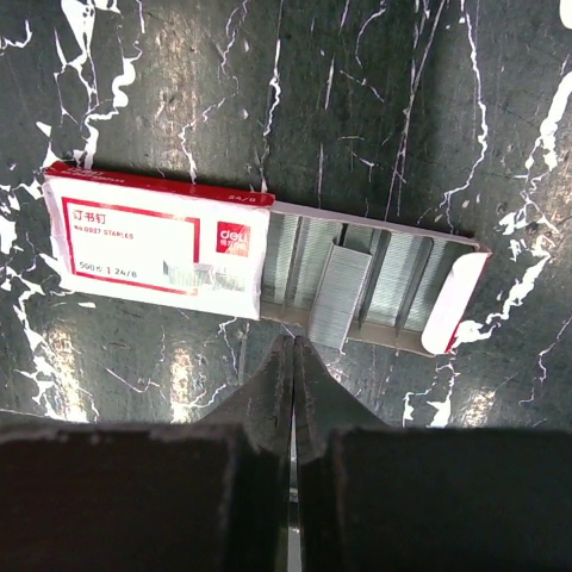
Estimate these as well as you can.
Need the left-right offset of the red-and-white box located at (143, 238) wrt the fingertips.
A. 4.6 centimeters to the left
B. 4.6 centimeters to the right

A. 4.6 centimeters to the left

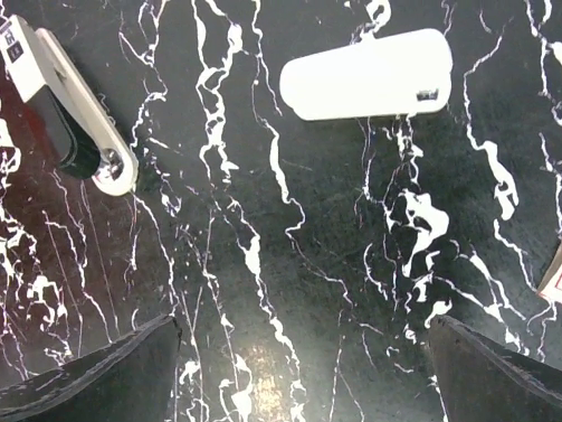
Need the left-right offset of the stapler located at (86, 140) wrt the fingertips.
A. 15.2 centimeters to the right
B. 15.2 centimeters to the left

B. 15.2 centimeters to the left

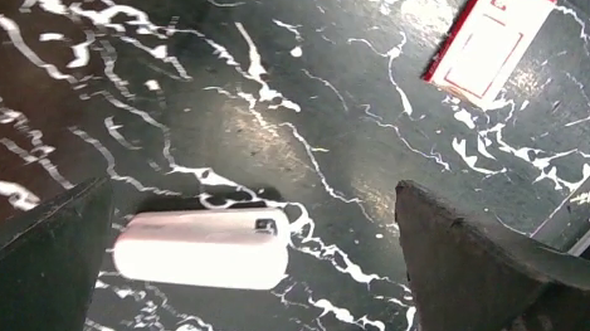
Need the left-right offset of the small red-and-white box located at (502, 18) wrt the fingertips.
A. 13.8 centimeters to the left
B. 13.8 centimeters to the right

B. 13.8 centimeters to the right

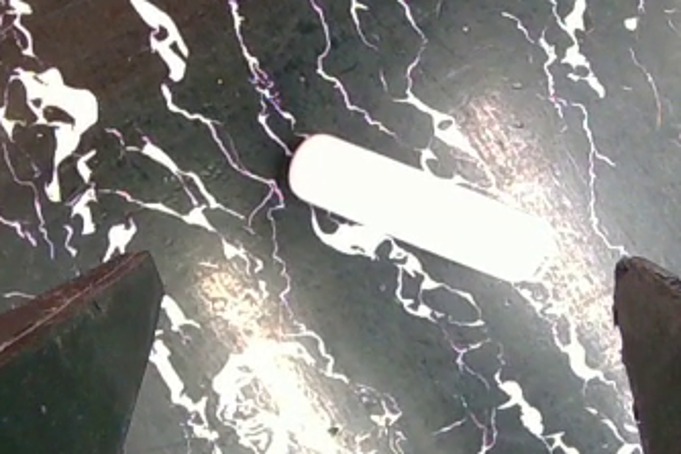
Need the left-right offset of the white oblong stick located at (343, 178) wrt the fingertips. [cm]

1.7 centimeters to the left

